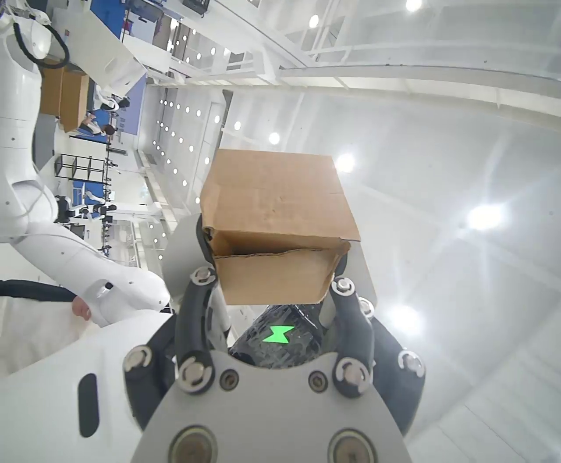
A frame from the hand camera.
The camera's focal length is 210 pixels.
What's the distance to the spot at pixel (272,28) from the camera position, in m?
6.009
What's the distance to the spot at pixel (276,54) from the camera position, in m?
6.540
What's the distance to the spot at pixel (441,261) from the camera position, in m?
4.452
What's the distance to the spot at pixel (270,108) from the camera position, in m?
7.551
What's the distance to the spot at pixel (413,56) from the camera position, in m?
4.445
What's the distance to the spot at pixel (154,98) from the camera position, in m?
7.715
